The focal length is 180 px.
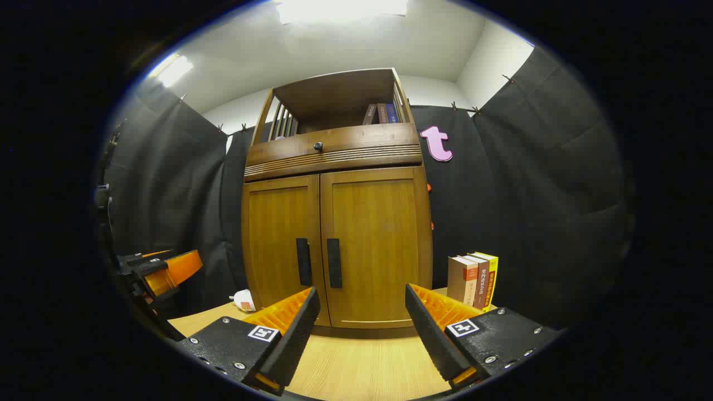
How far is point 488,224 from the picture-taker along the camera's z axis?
2.936 feet

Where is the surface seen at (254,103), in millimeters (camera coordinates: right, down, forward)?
(-1353, -1498, 1663)

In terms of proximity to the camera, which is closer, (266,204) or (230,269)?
(266,204)

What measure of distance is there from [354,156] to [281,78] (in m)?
2.279

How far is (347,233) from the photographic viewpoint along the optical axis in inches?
18.07

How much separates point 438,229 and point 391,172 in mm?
670

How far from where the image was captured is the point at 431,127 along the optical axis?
1078 millimetres

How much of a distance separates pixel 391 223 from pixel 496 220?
927 mm

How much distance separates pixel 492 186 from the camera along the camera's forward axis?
3.063ft

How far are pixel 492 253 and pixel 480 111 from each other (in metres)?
1.244

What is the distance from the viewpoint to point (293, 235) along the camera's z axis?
19.04 inches

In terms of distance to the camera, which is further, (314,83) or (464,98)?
(464,98)

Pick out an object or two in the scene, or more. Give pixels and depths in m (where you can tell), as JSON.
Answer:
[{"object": "wooden shoe cabinet", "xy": [336, 222], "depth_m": 0.469}, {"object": "pale wood table", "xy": [361, 367]}, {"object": "small round knob", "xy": [317, 146], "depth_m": 0.488}]

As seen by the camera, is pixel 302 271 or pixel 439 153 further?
pixel 439 153

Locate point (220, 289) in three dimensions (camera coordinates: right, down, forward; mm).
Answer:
(-945, 662, 812)

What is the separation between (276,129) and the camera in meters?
0.790

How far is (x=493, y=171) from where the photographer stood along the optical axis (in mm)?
950

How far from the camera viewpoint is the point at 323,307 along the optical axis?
0.436 metres
